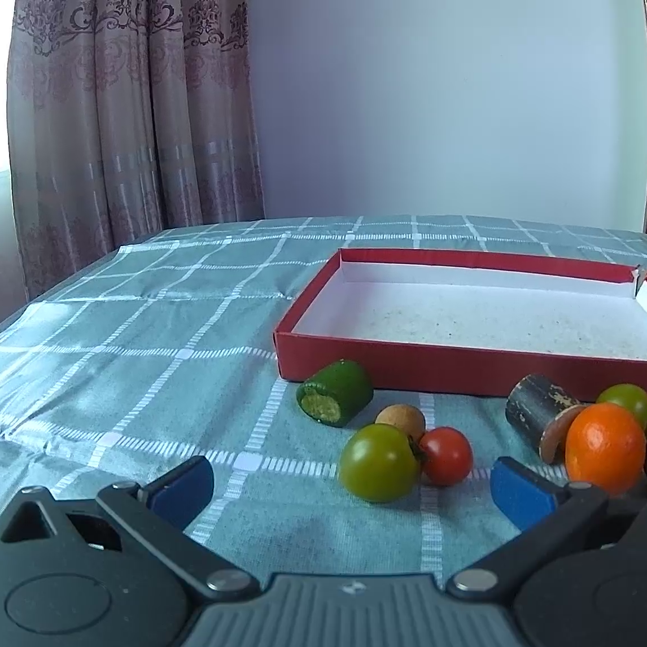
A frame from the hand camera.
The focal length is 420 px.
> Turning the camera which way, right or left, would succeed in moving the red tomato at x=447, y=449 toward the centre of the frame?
right
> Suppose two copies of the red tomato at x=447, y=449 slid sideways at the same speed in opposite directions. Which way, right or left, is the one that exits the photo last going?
left
